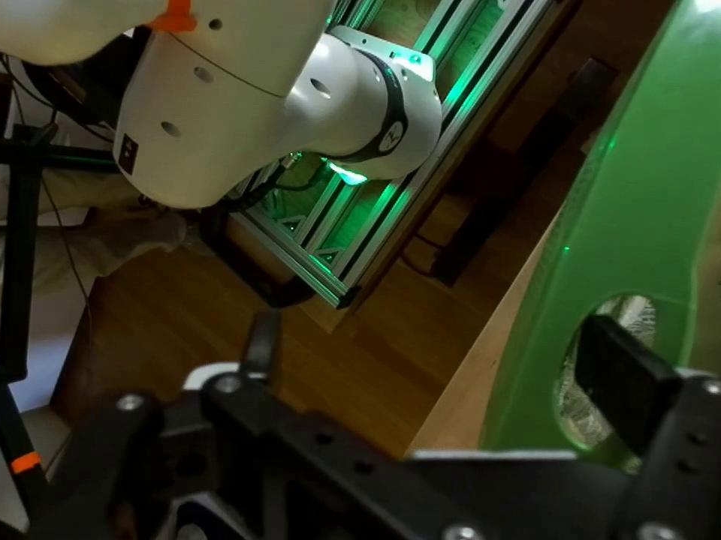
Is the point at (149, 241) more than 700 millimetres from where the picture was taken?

Yep.

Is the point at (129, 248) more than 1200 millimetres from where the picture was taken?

Yep.

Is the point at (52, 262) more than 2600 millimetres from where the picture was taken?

Nope.

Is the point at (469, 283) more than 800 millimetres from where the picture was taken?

Yep.

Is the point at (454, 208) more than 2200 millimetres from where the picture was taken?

Nope.

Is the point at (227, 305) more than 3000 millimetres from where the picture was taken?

Nope.

